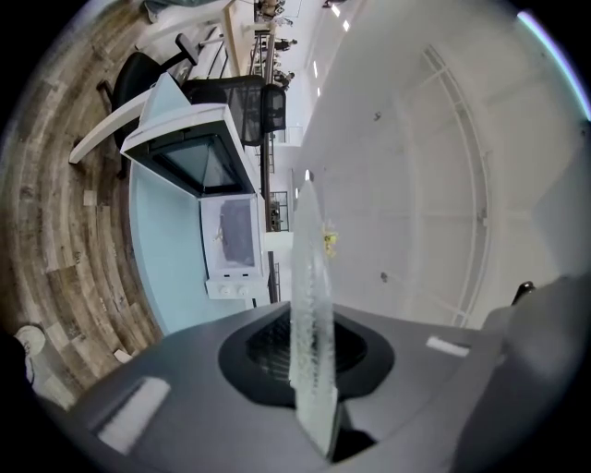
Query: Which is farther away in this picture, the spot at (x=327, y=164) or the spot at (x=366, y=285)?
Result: the spot at (x=327, y=164)
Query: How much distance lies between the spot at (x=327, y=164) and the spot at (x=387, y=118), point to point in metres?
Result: roughly 2.79 meters
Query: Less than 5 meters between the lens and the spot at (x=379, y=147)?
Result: yes
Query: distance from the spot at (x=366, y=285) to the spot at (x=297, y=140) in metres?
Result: roughly 5.98 meters
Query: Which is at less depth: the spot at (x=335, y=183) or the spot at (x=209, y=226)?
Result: the spot at (x=209, y=226)
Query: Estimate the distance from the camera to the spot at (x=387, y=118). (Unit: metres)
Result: roughly 2.26 meters
